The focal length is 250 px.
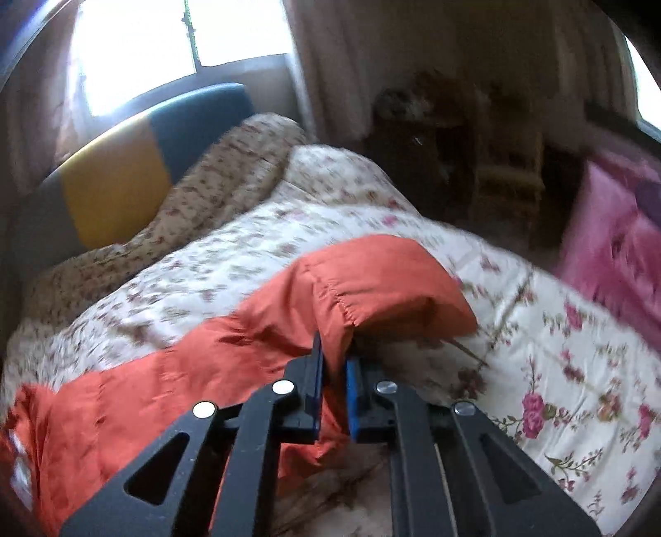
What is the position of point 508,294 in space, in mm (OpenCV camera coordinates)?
(162, 16, 188)

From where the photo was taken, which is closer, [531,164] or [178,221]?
[178,221]

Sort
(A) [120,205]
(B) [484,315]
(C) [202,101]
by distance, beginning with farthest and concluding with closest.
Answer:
(C) [202,101]
(A) [120,205]
(B) [484,315]

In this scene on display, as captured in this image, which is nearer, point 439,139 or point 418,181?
point 439,139

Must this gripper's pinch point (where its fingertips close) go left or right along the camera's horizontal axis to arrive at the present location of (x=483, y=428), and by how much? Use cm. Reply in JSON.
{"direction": "right", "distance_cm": 4.3}

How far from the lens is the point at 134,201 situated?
607 millimetres

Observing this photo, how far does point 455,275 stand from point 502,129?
140.3cm

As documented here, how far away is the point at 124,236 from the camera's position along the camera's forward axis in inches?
23.90

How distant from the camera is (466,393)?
136 millimetres

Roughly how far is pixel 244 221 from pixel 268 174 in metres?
0.310

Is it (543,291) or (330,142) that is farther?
(330,142)

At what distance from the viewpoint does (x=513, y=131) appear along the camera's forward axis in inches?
36.90

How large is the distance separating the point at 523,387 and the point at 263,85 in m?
1.334

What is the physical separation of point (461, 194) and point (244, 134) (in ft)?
3.714

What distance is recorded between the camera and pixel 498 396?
0.127 meters

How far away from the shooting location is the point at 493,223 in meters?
1.054

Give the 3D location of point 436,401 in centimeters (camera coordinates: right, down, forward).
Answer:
(6.9, 8.0, 13.8)

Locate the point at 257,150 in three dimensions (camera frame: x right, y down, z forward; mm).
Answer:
(-239, -420, 744)

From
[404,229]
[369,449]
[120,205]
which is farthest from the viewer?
[120,205]

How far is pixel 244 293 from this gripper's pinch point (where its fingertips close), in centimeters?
15.2

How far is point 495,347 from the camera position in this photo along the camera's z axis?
0.155 m

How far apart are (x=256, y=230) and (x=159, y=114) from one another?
25.39 inches

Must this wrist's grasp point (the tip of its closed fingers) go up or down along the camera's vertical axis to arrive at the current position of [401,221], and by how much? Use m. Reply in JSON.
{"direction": "up", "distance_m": 0.110}

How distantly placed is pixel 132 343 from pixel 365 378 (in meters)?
0.271

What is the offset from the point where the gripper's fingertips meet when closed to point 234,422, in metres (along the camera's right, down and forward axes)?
(-0.030, 0.008, -0.065)

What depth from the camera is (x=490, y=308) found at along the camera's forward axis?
181mm

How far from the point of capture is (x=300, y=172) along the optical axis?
700 millimetres
